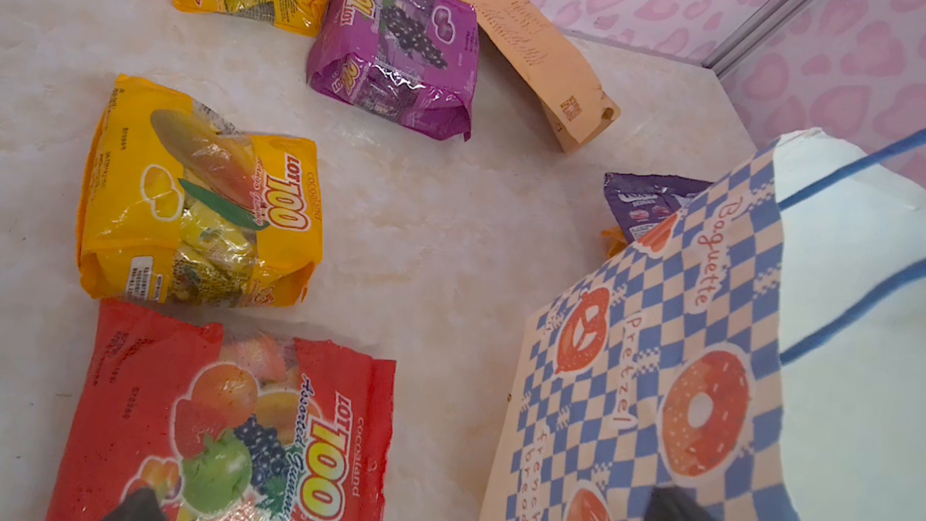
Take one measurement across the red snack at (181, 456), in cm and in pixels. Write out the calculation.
Actual span ≈ 17.7 cm
Opposite edges: (69, 434), (382, 496)
Span in pixels = sqrt((382 - 69)^2 + (496 - 434)^2) = 319 px
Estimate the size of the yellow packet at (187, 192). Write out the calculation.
Actual span ≈ 15.1 cm
Opposite edges: (84, 185), (320, 202)
Span in pixels = sqrt((320 - 84)^2 + (202 - 185)^2) = 237 px
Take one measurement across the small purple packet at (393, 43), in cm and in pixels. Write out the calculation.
Actual span ≈ 15.6 cm
Opposite edges: (325, 16), (476, 76)
Span in pixels = sqrt((476 - 325)^2 + (76 - 16)^2) = 162 px
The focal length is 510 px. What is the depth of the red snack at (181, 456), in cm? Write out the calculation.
Depth = focal length * actual span / span in pixels = 510 * 17.7 / 319 = 28.3 cm
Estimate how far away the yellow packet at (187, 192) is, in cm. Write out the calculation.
Depth = focal length * actual span / span in pixels = 510 * 15.1 / 237 = 32.5 cm
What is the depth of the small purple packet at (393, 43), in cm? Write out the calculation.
Depth = focal length * actual span / span in pixels = 510 * 15.6 / 162 = 49.1 cm
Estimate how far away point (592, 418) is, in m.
0.269
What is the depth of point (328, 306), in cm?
40.1
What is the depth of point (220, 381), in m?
0.290
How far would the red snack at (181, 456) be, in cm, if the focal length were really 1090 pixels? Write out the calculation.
Depth = focal length * actual span / span in pixels = 1090 * 17.7 / 319 = 60.5 cm
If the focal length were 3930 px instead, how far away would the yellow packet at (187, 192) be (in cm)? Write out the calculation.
Depth = focal length * actual span / span in pixels = 3930 * 15.1 / 237 = 250.4 cm
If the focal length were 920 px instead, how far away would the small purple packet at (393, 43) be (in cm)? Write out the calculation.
Depth = focal length * actual span / span in pixels = 920 * 15.6 / 162 = 88.6 cm
